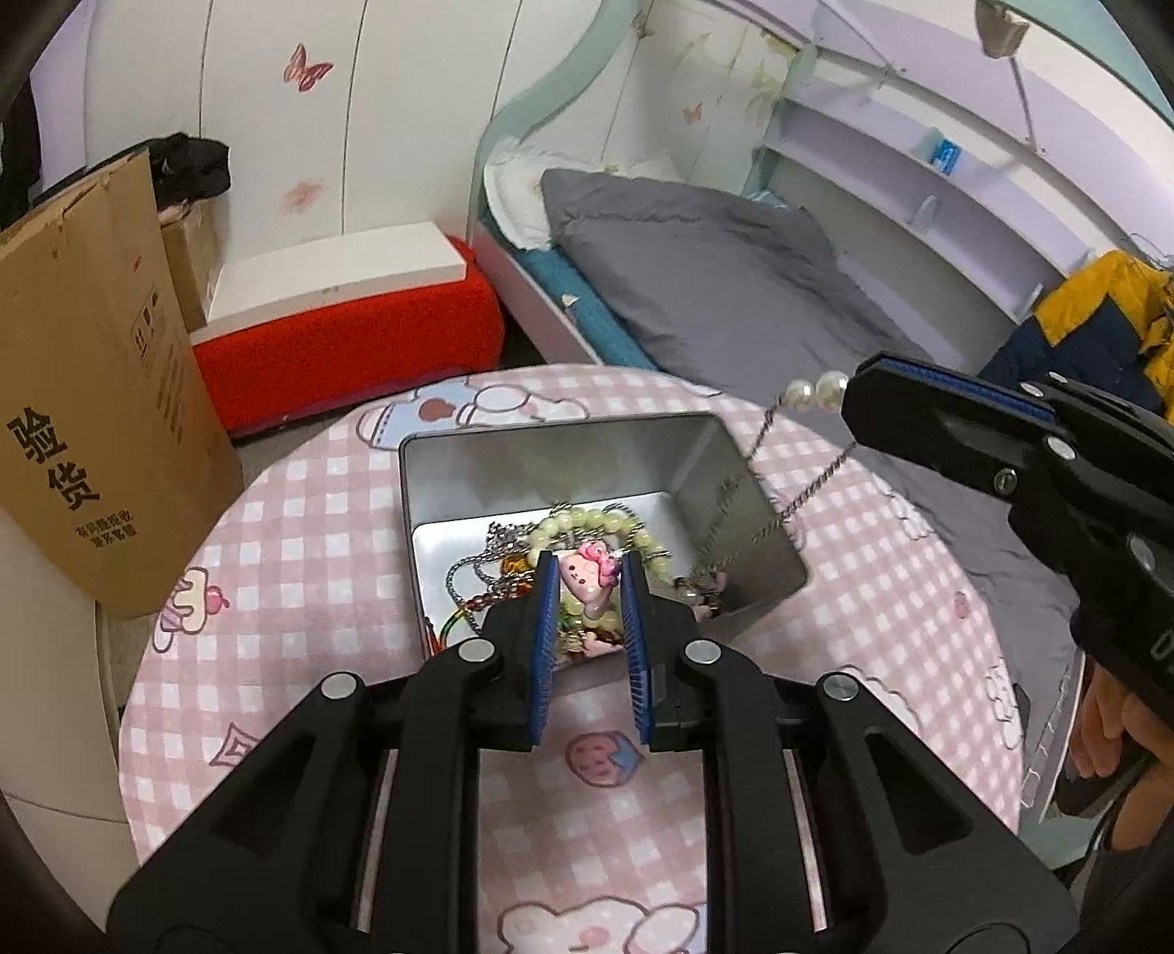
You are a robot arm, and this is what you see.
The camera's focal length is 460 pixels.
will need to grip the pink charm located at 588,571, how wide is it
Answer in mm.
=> Roughly 15 mm.
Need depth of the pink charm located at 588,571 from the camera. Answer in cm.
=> Estimated at 12.2 cm.
